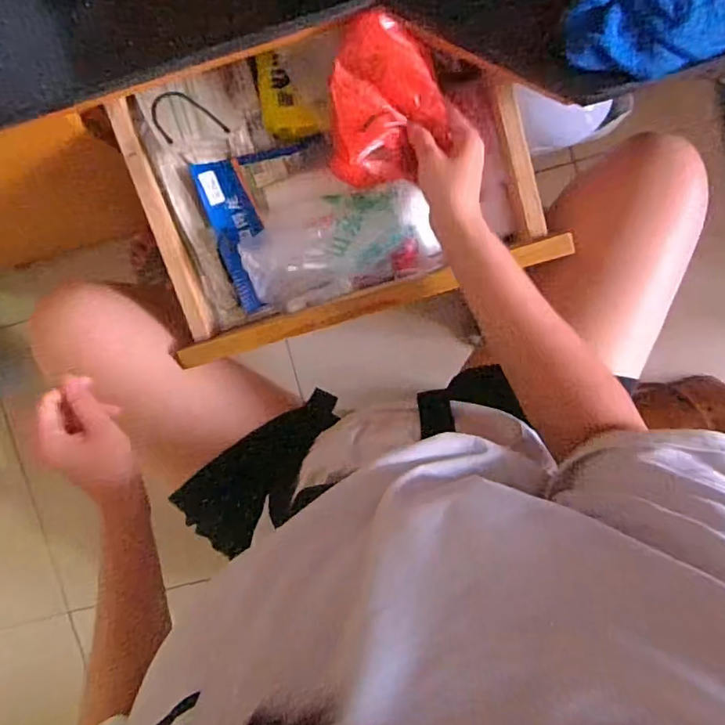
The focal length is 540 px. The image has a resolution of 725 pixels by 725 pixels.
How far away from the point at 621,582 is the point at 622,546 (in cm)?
2.0

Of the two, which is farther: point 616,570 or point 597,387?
point 597,387

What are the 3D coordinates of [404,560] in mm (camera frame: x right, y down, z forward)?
(22, 106, 289)

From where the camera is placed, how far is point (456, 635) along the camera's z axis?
25.7 centimetres

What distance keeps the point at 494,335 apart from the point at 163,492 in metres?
0.403

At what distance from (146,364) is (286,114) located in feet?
1.011

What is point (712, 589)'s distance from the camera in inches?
9.35

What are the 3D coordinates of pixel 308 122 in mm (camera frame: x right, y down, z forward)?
(-55, -248, 562)

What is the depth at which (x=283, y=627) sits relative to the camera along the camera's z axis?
0.281 meters

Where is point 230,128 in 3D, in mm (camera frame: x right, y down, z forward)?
(-136, -242, 561)

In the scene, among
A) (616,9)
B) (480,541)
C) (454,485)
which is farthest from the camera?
(616,9)

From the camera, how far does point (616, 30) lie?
42.4 centimetres

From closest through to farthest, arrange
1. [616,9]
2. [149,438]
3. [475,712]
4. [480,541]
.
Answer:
1. [475,712]
2. [480,541]
3. [616,9]
4. [149,438]

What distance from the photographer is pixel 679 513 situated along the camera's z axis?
0.964 feet

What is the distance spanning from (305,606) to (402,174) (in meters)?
0.394

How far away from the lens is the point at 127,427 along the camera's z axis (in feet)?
1.944

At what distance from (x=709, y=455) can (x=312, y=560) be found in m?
0.285

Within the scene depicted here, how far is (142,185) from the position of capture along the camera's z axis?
546 mm

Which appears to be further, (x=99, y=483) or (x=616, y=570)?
(x=99, y=483)

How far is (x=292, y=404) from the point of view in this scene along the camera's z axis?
2.188 ft

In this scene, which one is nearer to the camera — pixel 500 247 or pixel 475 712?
pixel 475 712

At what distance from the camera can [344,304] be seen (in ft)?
1.859

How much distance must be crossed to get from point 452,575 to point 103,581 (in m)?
0.322
